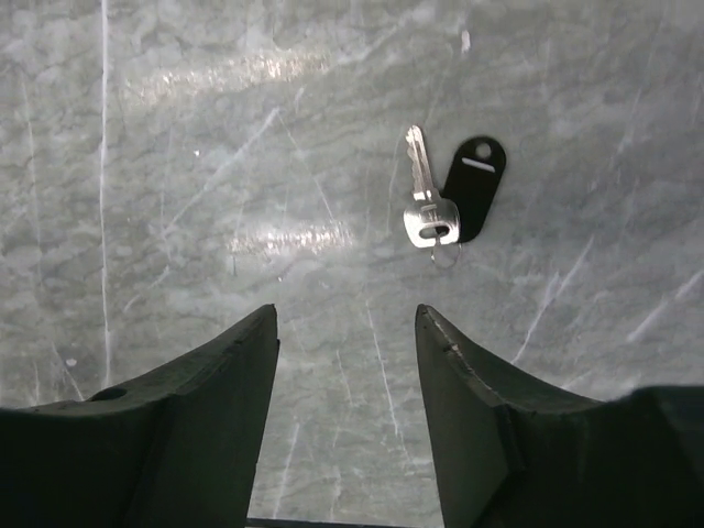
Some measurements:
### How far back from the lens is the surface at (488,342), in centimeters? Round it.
It's 22 cm away.

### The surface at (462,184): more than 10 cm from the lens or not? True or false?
True

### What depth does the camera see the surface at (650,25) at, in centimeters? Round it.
Roughly 16 cm.

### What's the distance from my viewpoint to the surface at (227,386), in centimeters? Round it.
10 cm.

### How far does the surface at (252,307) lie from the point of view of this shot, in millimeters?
About 235 mm.

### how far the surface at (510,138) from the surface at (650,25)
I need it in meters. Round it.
approx 0.06 m

